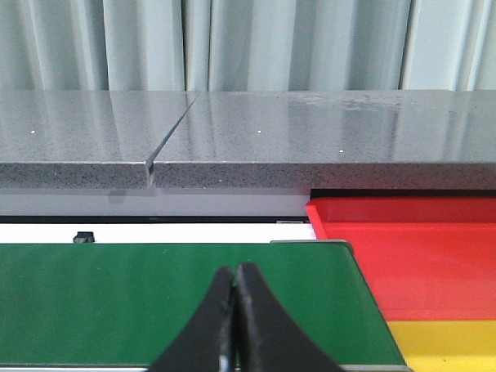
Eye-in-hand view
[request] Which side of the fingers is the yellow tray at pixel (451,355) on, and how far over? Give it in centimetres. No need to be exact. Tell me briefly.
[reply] From here, 18 centimeters right.
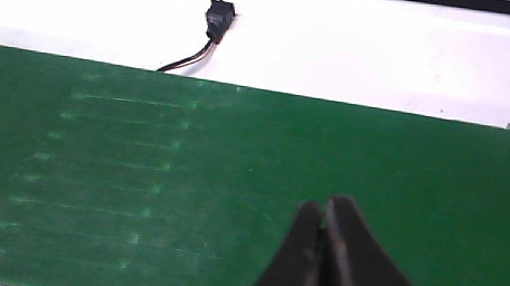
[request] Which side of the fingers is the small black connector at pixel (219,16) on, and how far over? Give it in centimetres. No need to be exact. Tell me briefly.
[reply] From here, 9 centimeters left.
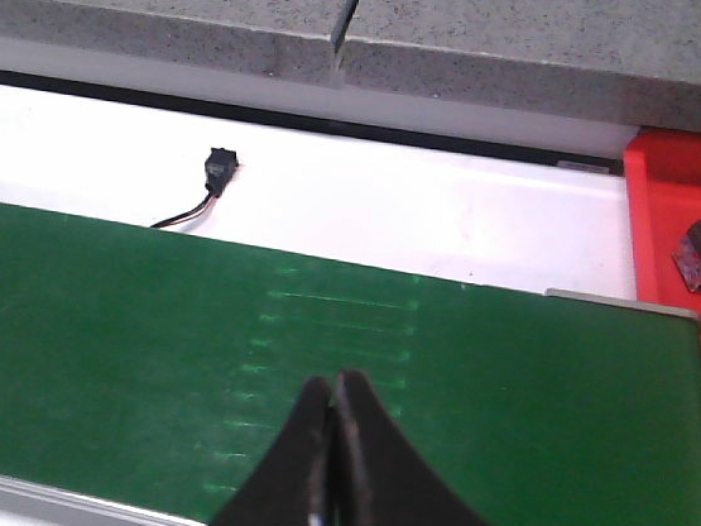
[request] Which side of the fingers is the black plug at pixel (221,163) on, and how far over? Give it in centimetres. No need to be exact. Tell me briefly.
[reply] From here, 9 centimeters left.
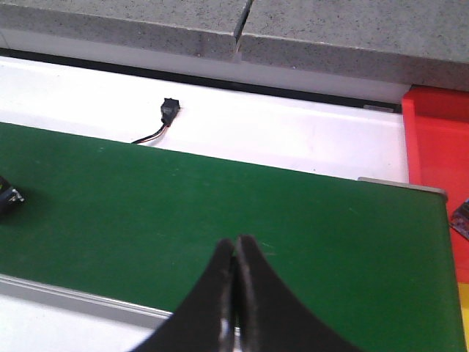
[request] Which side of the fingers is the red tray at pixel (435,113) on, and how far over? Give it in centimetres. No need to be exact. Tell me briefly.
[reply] From here, 26 centimeters right.
